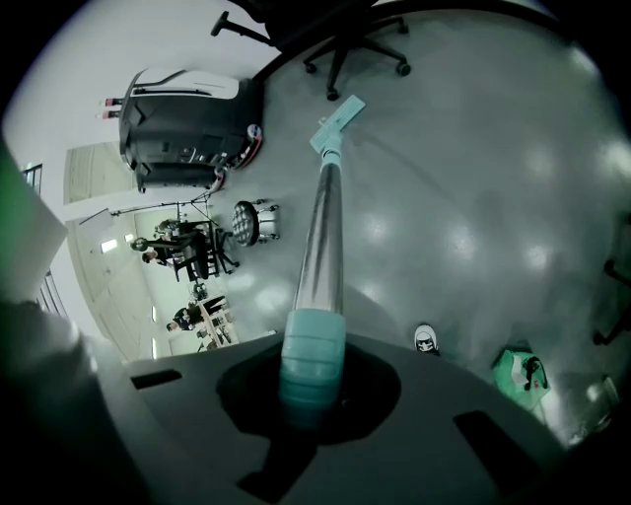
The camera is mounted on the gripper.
Input: How far does the camera sit from the spot at pixel [214, 210]?
Output: About 201.3 cm.
Input: Is the separation between the spot at pixel [291, 175] and the camera under 40 cm?
Output: No.
Input: How much is the distance from the spot at pixel [291, 175] to the spot at pixel [266, 219]?
Output: About 43.2 cm.
Input: How much distance separates the camera from the spot at pixel [395, 231]?
Output: About 61.8 cm.
Input: Depth ordering question: the spot at pixel [223, 313] in front of the spot at pixel [266, 219] relative to the camera?
Output: No.
Input: Depth to the spot at pixel [407, 293], please.
Output: About 63.5 cm.
Input: the depth at the spot at pixel [247, 144]?
Output: About 98.4 cm.
